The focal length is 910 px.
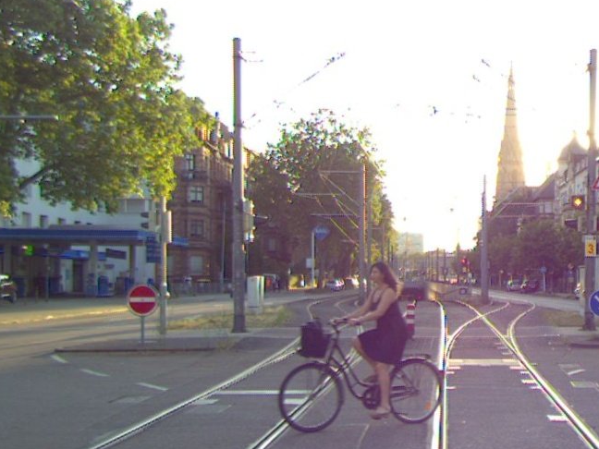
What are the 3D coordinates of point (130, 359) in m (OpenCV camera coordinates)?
(-2.86, 2.32, 16.98)

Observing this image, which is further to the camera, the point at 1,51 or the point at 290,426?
the point at 1,51

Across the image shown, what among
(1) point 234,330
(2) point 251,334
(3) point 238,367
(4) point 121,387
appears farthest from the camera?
(1) point 234,330

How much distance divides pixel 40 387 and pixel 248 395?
322 cm

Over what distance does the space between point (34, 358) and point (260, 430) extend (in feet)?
31.9

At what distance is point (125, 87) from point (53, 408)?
4476cm

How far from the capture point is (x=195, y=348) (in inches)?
754

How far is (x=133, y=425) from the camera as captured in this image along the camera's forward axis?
949 cm

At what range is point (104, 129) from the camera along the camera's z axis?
54.0 metres

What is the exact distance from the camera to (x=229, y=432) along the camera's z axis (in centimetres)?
879

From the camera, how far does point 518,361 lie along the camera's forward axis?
1490 cm

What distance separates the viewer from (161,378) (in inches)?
544

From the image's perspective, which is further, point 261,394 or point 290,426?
point 261,394

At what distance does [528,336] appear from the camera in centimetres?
2025

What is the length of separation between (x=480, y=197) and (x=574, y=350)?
38.2 metres

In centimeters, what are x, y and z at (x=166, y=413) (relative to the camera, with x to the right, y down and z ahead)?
(-139, 199, 1040)

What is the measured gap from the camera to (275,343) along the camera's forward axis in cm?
1988

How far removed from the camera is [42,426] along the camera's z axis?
9654 mm

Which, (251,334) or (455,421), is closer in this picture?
(455,421)

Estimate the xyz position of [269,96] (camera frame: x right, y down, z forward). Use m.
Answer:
(-0.66, -3.17, 24.45)

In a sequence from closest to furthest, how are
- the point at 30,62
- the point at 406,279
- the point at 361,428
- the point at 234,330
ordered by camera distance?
the point at 361,428 < the point at 406,279 < the point at 234,330 < the point at 30,62

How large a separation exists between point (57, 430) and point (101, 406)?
5.04 feet

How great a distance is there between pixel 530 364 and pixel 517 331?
8053mm
